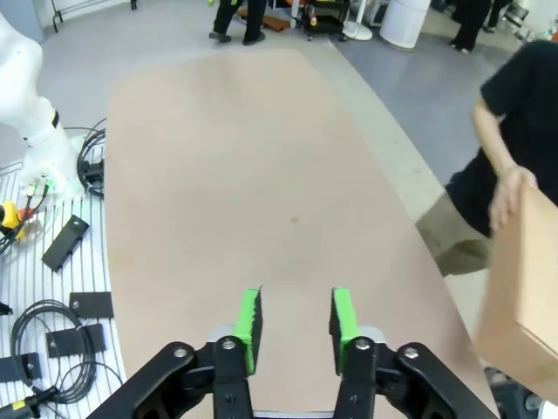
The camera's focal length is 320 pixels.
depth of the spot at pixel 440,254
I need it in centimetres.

79.2 centimetres.

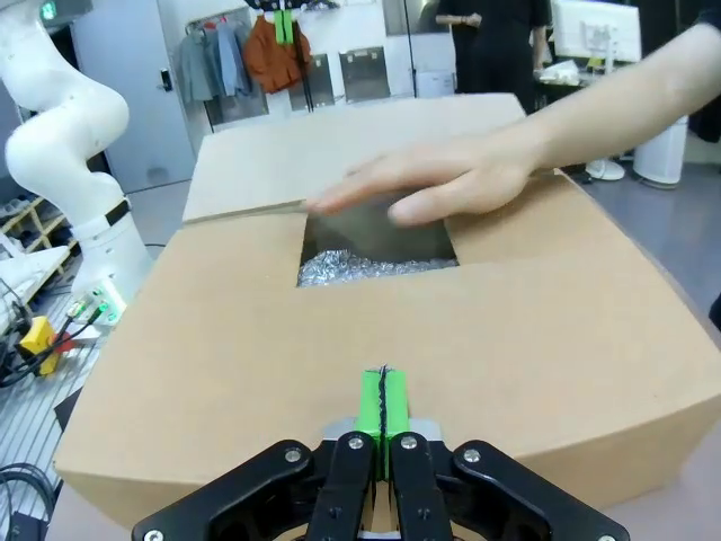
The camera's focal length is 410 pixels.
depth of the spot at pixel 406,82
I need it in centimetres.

365.8 centimetres.

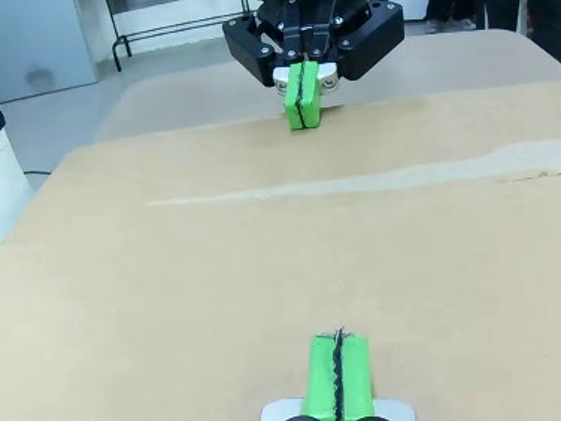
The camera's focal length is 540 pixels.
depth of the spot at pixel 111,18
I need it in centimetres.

399.0 centimetres.

